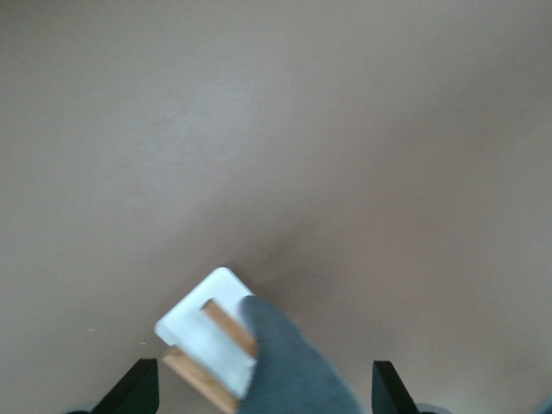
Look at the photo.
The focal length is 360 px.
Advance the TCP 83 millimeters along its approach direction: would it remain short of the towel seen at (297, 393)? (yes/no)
Yes
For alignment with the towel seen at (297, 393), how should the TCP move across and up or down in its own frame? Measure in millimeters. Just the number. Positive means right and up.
(16, -105)
